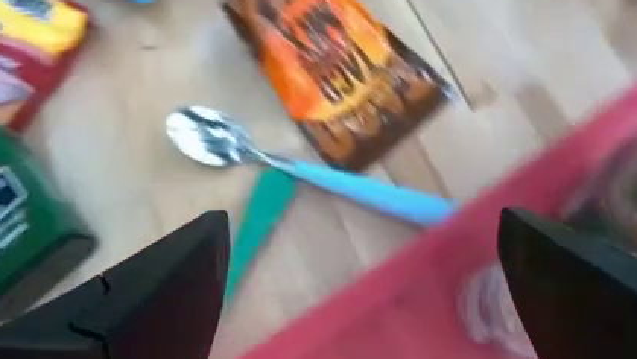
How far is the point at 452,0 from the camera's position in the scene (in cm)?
28.3

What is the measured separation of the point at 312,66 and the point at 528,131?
0.120 meters

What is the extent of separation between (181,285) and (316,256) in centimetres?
17.3

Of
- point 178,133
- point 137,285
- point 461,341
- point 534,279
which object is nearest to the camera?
point 137,285

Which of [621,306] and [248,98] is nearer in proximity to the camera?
[621,306]

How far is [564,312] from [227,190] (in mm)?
198

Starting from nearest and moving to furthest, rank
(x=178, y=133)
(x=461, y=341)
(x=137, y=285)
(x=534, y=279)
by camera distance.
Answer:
(x=137, y=285) < (x=534, y=279) < (x=461, y=341) < (x=178, y=133)

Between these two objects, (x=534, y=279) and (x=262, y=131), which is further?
(x=262, y=131)

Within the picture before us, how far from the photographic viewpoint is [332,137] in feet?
0.865

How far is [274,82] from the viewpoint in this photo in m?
0.269

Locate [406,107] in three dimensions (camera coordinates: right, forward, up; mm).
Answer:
(48, 265, 39)

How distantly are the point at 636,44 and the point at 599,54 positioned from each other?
0.021 metres

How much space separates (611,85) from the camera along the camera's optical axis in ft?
0.854

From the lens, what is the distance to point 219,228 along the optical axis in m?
0.099

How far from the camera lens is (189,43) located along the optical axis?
29.1 centimetres

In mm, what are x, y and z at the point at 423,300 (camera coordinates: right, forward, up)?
(50, 240, -58)

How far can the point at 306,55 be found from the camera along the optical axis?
0.868ft

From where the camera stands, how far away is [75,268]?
258mm

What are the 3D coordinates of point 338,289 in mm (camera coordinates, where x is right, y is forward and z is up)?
(10, 245, -53)

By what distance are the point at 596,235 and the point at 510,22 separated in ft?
0.477

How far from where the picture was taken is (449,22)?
0.917 ft

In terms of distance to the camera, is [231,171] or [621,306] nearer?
[621,306]

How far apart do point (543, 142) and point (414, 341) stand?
12.1cm
